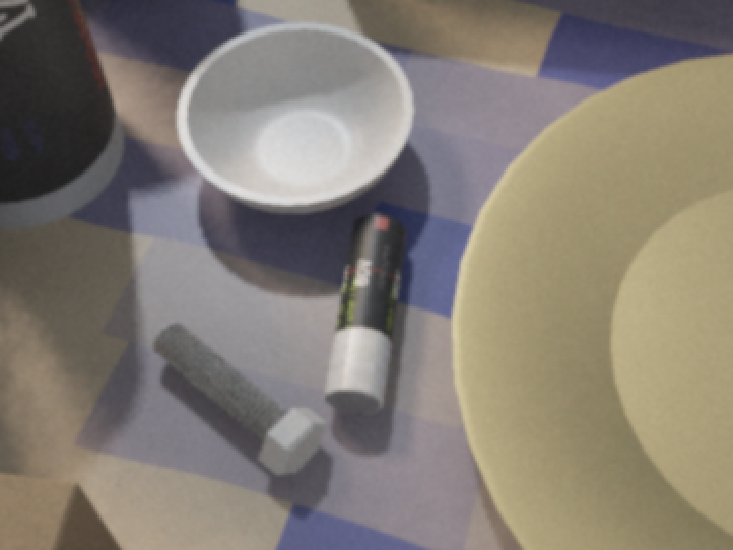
### Does the bolt @ (244, 400) fall at a range of less than 20 centimeters from the camera?
Nope

### Depth-wise, how much farther is the spot at (449, 226) than the spot at (569, 494)? Use centimeters. No need to be exact. Just the number.
6

### depth of the spot at (401, 80)
Use centimeters. No need to be exact. Just the number.
41

### The battery @ (366, 315): less than 20 centimeters from camera?
Nope

### camera to the spot at (90, 78) distance pls
Use centimeters. No need to be exact. Just the number.
39

### whats closer to the camera the spot at (187, 303) or the spot at (636, 5)
spot at (187, 303)

